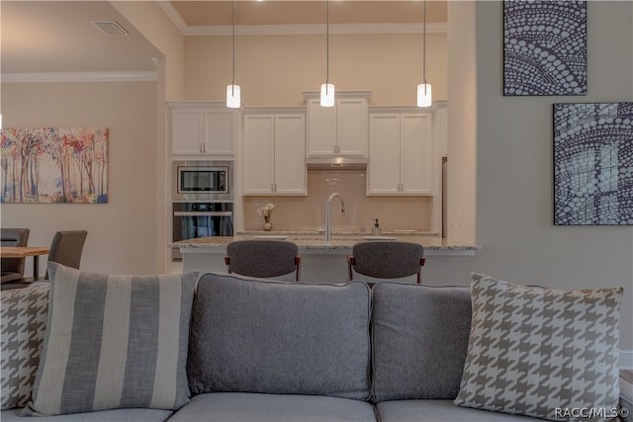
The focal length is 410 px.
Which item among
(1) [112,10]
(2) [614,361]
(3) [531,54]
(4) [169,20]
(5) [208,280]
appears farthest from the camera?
(4) [169,20]

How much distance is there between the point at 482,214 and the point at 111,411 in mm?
2414

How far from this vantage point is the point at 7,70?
536 centimetres

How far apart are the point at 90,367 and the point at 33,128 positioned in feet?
17.5

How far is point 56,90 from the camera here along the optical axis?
215 inches

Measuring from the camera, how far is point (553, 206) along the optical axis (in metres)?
2.75

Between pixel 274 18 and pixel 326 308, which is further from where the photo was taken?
pixel 274 18

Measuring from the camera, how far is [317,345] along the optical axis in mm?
1433

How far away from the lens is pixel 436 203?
4.84 metres

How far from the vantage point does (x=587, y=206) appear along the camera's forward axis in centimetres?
271

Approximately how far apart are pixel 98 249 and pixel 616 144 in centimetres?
559

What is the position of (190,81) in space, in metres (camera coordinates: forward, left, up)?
(5.37, 1.63, 1.68)

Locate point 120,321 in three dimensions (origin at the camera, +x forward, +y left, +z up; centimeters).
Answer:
(136, 64, -36)

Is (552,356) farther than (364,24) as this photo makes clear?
No

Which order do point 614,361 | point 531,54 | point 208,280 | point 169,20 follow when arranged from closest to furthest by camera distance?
point 614,361 < point 208,280 < point 531,54 < point 169,20

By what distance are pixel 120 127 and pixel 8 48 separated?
54.4 inches

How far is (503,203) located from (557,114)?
2.19ft

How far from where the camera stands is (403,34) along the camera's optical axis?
5273 millimetres

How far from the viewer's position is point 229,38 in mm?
5371

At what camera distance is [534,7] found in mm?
2766

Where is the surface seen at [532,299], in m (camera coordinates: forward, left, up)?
(1.33, -0.69, -0.29)

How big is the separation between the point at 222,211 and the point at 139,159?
157cm

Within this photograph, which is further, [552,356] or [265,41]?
[265,41]
